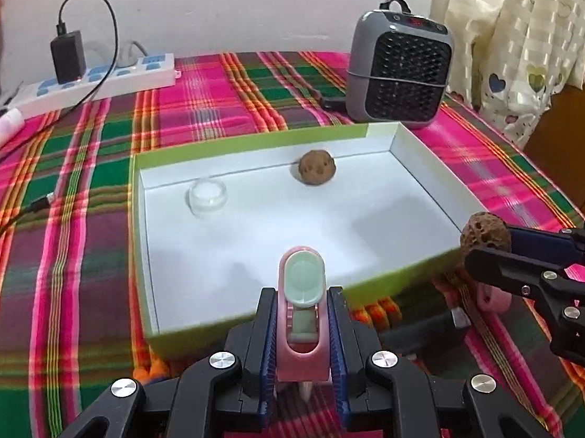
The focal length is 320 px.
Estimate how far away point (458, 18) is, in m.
0.573
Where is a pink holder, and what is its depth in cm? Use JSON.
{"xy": [302, 361], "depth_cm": 9.7}
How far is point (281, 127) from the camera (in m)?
0.322
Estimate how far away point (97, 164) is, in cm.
25.5
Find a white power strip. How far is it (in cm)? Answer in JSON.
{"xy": [153, 72], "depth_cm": 35.7}
